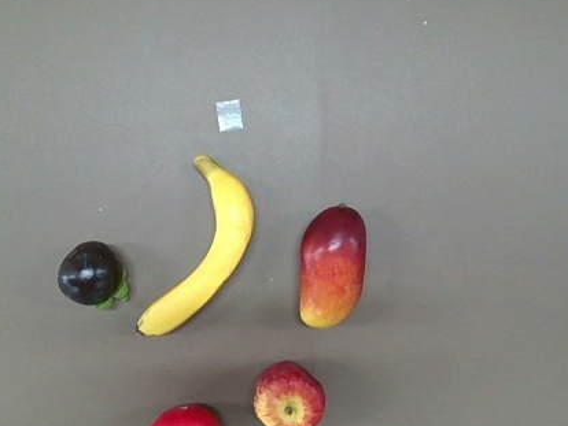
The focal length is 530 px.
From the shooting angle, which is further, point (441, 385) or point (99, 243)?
point (441, 385)

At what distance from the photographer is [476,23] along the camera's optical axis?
1.809 ft

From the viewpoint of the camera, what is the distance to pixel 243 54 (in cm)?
54.1

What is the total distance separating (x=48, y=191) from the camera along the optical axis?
53.6cm

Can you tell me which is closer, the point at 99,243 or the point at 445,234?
the point at 99,243

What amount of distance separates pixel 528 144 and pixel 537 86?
5.8 centimetres

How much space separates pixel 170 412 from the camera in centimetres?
52.3

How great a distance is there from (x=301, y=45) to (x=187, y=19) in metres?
0.116

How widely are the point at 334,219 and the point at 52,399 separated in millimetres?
355

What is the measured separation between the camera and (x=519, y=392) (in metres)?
0.568

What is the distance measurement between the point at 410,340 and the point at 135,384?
0.973 ft

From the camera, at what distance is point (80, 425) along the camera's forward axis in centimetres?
54.8

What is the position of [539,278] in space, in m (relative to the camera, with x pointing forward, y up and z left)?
(0.564, -0.070, -0.266)

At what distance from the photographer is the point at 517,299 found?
1.849 ft

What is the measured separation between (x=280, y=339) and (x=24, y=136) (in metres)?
0.337

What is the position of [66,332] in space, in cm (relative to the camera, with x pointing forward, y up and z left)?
(54.3, -12.7, 23.0)

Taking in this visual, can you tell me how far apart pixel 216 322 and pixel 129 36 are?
11.97 inches

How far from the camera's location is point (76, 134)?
0.536 meters

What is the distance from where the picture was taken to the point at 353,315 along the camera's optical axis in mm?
557

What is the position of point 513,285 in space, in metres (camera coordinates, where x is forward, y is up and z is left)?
(0.563, -0.077, -0.239)
